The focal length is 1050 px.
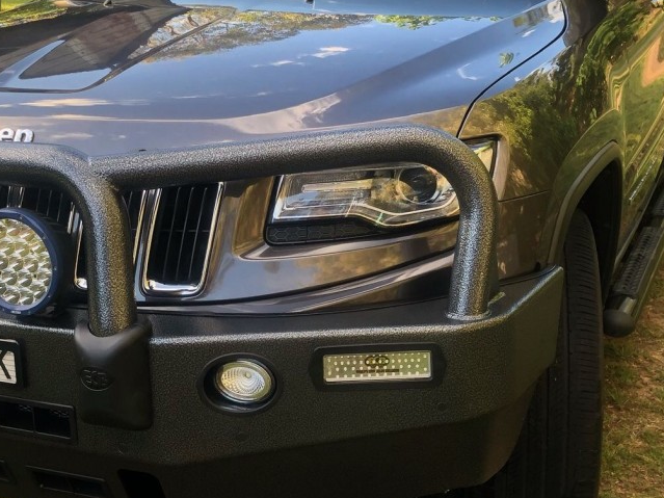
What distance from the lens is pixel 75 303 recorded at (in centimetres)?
197

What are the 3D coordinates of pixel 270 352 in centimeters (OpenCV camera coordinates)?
(-11, 18, 180)

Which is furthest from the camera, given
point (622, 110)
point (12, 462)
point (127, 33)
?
point (622, 110)

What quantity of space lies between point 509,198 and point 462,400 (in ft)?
1.39

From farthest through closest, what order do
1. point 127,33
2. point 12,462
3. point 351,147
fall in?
point 127,33 > point 12,462 > point 351,147

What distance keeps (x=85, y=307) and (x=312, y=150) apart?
55 cm

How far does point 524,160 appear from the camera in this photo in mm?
2091

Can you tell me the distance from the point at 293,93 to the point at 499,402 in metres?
0.70

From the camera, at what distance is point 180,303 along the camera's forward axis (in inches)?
76.3

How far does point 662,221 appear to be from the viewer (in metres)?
4.12

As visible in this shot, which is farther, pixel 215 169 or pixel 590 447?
pixel 590 447

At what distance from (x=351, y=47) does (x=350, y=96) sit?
28cm

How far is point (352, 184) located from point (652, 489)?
5.06ft

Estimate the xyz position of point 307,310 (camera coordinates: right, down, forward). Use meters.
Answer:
(-0.05, 0.11, 1.88)

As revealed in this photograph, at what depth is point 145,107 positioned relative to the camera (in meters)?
2.01

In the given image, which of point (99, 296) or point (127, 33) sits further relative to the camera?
point (127, 33)

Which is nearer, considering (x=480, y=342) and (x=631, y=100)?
(x=480, y=342)

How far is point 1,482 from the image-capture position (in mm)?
2160

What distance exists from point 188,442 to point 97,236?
408 millimetres

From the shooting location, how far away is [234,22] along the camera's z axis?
255 cm

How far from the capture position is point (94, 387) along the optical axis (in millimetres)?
1797

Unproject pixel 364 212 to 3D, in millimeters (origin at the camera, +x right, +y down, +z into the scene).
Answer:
(60, -68, 1973)

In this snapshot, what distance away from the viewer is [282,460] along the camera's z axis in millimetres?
1924
